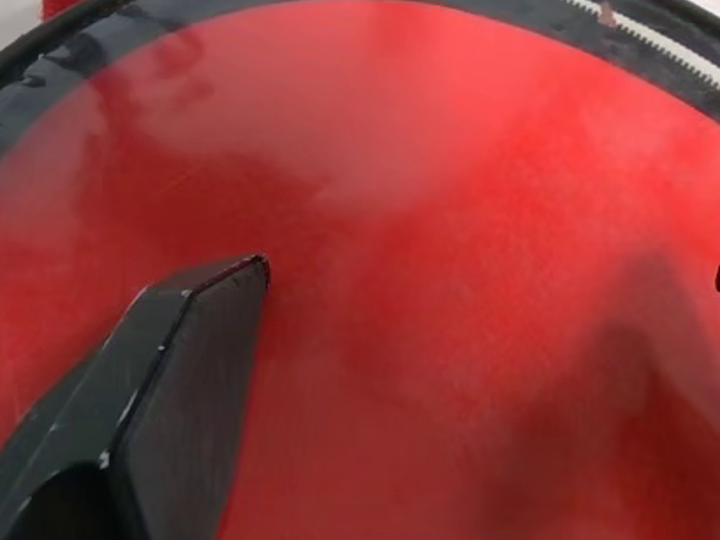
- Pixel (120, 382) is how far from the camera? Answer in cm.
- 7 cm
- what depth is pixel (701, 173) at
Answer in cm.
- 12 cm
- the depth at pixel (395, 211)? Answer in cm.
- 12 cm
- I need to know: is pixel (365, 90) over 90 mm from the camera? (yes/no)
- yes
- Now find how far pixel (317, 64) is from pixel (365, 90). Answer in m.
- 0.01 m
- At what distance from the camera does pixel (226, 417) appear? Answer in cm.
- 9 cm
